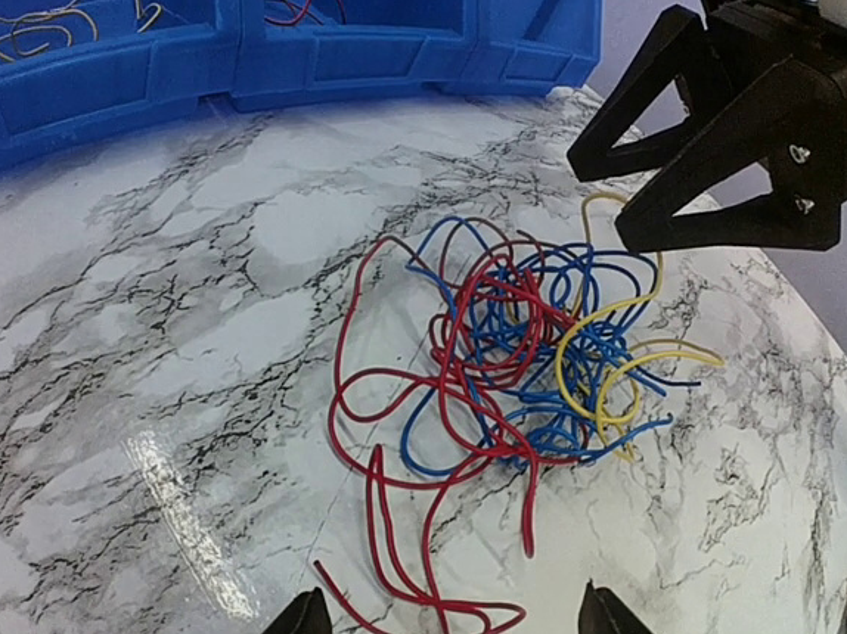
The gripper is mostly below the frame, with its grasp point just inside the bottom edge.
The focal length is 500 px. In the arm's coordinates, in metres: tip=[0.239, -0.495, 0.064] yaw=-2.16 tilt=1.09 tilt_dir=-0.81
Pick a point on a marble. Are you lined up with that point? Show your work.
Marble: pixel (161, 488)
Spot straight below the gripper: (388, 630)
Offset right in the image ≈ -0.074 m
Offset up in the image ≈ 0.033 m
Image right, in the arm's axes = (cos(yaw), sin(yaw)) = (cos(-2.16), sin(-2.16)) = (-0.556, -0.831)
Image up, in the arm's axes = (-sin(yaw), cos(yaw)) = (0.831, -0.556)
Move = offset right × image right + offset up × image up = -0.074 × (-0.556, -0.831) + 0.033 × (0.831, -0.556) = (0.069, 0.043) m
New position = tip + move = (0.239, -0.495) + (0.069, 0.043) = (0.308, -0.452) m
Distance to move = √(0.069² + 0.043²) = 0.081 m
Lined up (within 0.02 m)? 0.081 ≥ 0.02, so no
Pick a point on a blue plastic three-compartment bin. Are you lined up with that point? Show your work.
Blue plastic three-compartment bin: pixel (360, 46)
Spot straight below the gripper: (388, 630)
Offset right in the image ≈ -0.050 m
Offset up in the image ≈ 0.255 m
Image right, in the arm's axes = (cos(yaw), sin(yaw)) = (cos(-2.16), sin(-2.16)) = (-0.556, -0.831)
Image up, in the arm's axes = (-sin(yaw), cos(yaw)) = (0.831, -0.556)
Move = offset right × image right + offset up × image up = -0.050 × (-0.556, -0.831) + 0.255 × (0.831, -0.556) = (0.240, -0.100) m
New position = tip + move = (0.239, -0.495) + (0.240, -0.100) = (0.479, -0.595) m
Distance to move = √(0.240² + (-0.100)²) = 0.260 m
Lined up (within 0.02 m)? 0.260 ≥ 0.02, so no
